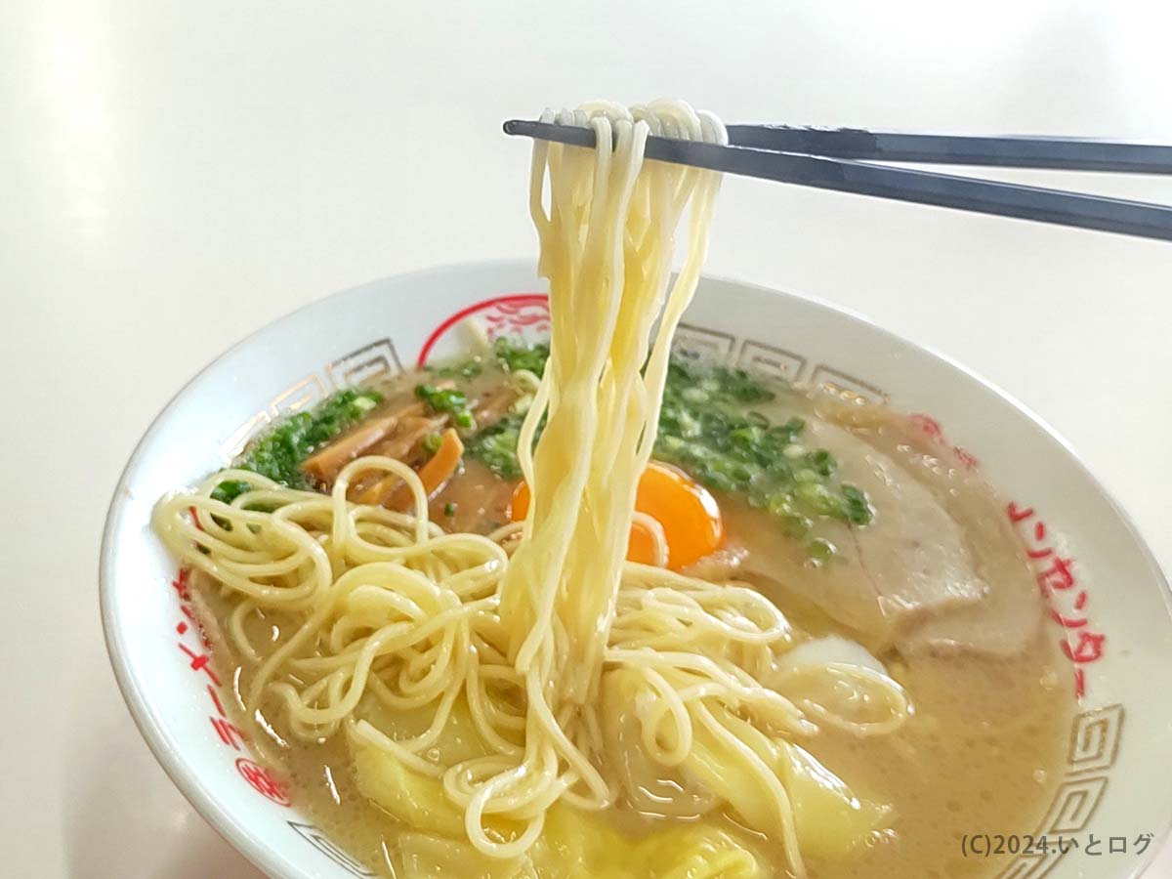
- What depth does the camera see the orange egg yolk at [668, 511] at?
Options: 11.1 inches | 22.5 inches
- 11.1 inches
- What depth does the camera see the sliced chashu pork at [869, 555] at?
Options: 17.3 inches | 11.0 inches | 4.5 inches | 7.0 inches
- 11.0 inches
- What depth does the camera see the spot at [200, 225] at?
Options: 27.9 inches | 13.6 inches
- 13.6 inches
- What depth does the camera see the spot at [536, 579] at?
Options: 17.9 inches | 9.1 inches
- 9.1 inches
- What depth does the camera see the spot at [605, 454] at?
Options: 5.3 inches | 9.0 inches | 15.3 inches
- 9.0 inches
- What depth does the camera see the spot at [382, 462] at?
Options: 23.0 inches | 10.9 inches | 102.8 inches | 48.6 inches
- 10.9 inches
